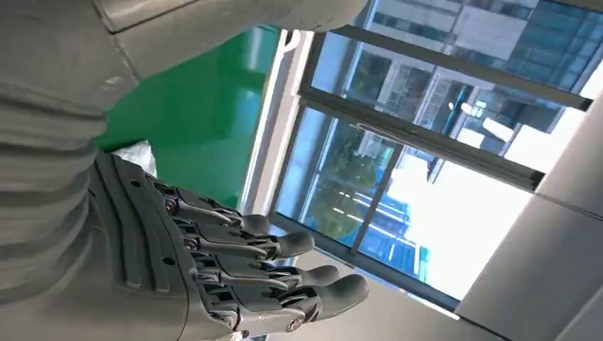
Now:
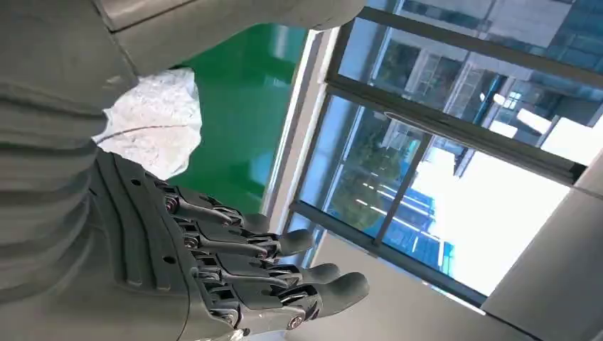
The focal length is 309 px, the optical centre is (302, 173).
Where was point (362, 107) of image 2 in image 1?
[335, 119]
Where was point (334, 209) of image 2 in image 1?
[311, 219]
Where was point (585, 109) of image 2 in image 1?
[544, 117]
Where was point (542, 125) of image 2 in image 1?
[506, 133]
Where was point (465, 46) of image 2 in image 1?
[431, 60]
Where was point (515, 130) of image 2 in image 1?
[482, 137]
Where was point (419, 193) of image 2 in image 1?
[394, 200]
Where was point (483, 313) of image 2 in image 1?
[457, 317]
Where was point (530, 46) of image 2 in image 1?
[492, 58]
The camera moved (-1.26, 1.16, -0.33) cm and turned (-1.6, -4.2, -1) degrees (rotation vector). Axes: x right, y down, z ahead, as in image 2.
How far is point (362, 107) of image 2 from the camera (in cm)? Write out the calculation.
Same point in image 1: (335, 119)
Lens distortion: small
Corrected for the turn = (335, 119) rotated by (1.6, 4.2, 1) degrees = (359, 110)
Shift in x = 359 - 362 = -3 px, too small to triangulate
Depth by eye ~ 292.7 cm
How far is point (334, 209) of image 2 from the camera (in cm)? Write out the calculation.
Same point in image 1: (311, 219)
Lens distortion: small
Corrected for the turn = (311, 219) rotated by (1.6, 4.2, 1) degrees = (333, 211)
Shift in y = 211 - 209 = 2 px, too small to triangulate
Depth by eye ~ 339.3 cm
